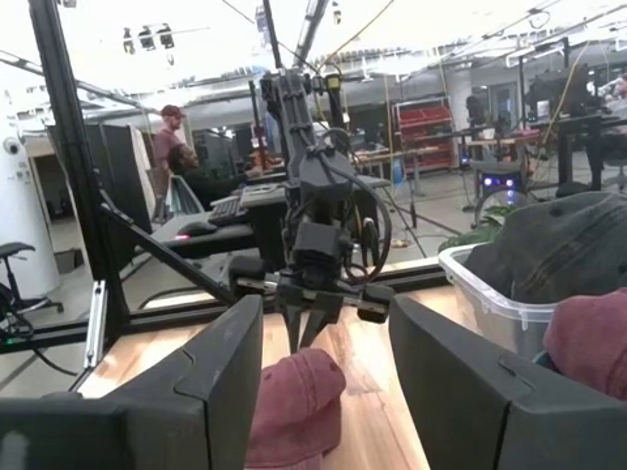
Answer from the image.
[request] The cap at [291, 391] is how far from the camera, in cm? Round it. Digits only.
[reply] 38
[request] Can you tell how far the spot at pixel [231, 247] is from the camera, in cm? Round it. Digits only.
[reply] 123
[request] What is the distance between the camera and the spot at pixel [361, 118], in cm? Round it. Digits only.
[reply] 469
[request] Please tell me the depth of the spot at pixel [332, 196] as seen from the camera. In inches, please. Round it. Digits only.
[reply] 19
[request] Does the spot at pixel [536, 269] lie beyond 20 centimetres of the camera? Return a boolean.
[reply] True
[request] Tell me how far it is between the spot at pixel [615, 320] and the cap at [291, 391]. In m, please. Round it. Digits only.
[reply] 0.25
